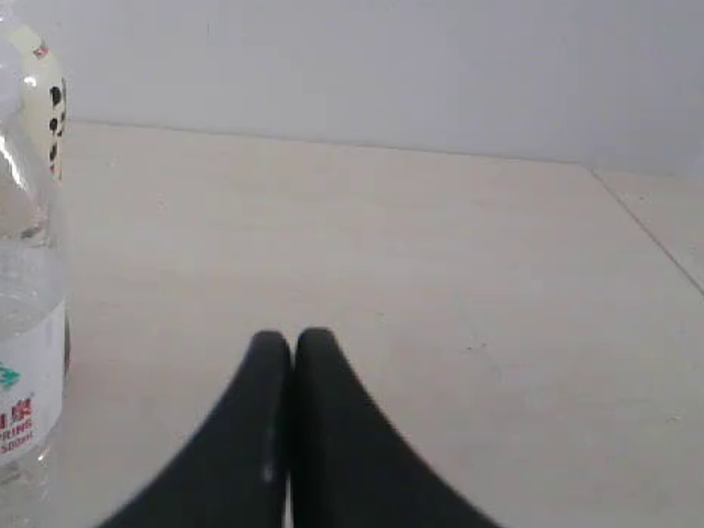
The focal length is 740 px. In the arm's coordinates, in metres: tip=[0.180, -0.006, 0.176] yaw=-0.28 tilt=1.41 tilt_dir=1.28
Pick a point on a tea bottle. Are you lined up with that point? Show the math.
Tea bottle: at (42, 95)
Spot straight below the gripper: below the picture
Offset right in the picture: about -0.098 m
Offset up in the picture: about 0.193 m
Picture right, in the arm's axes = (cos(yaw), sin(yaw)) = (cos(-0.28), sin(-0.28)) = (0.961, -0.276)
Picture up, in the arm's axes = (-sin(yaw), cos(yaw)) = (0.276, 0.961)
Move = offset right * picture right + offset up * picture up = -0.098 * (0.961, -0.276) + 0.193 * (0.276, 0.961) = (-0.041, 0.213) m
Goal = tip + move = (0.180, -0.006) + (-0.041, 0.213) = (0.139, 0.207) m
Distance to move = sqrt((-0.041)^2 + 0.213^2) = 0.217 m
Lined up (within 0.02 m)? 0.217 >= 0.02, so no
